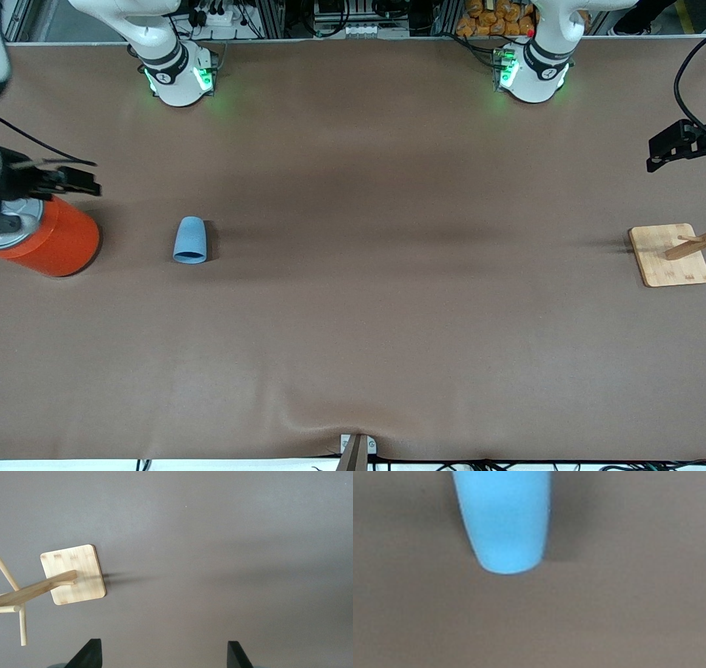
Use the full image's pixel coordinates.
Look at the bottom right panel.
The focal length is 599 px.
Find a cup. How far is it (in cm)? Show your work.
Location: (503, 496)
Edges: (458, 501), (551, 501)
Apparent size = 551 - 458 = 93 px
True size ≈ 7.1 cm
Distance = focal length · true size / apparent size = 599 · 7.1 / 93 = 45.7 cm
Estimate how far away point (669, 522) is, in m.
0.501
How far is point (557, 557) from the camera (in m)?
0.526
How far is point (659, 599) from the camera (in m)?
0.530
